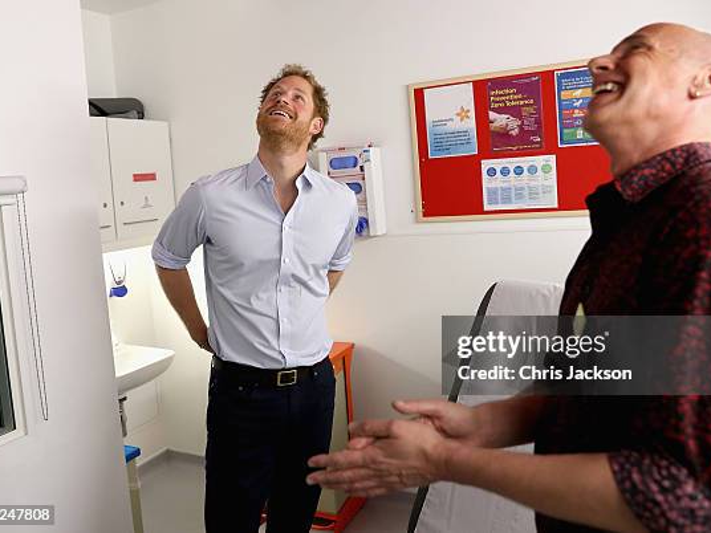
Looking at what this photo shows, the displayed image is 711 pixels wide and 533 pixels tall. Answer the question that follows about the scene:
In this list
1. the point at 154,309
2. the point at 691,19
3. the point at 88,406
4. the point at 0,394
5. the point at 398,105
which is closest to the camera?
the point at 0,394

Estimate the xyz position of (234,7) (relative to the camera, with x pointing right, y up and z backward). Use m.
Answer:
(-0.63, 1.34, -3.25)

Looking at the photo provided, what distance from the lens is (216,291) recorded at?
202 centimetres

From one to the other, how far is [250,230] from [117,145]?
1512 mm

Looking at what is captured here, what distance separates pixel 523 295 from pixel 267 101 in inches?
46.2

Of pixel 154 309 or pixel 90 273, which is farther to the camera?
pixel 154 309

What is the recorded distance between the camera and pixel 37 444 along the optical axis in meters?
1.66

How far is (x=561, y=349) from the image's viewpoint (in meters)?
1.05

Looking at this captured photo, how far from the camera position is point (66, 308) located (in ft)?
5.73

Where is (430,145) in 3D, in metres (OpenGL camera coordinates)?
(0.35, 0.56, -2.88)

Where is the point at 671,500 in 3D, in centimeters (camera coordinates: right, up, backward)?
(35, -26, -68)

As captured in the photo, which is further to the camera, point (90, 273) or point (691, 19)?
point (691, 19)

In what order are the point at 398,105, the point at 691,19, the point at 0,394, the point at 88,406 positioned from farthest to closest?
the point at 398,105, the point at 691,19, the point at 88,406, the point at 0,394

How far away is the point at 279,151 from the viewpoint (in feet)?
6.68

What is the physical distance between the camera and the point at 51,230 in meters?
1.70

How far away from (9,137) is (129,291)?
2.10 m

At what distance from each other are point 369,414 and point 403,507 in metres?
0.48

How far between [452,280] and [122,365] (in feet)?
5.33

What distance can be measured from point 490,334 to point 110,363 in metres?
1.36

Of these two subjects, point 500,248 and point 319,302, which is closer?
point 319,302

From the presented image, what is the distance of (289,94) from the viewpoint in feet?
6.97

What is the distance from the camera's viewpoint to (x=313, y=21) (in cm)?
306

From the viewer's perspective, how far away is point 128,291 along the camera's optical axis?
3526 millimetres
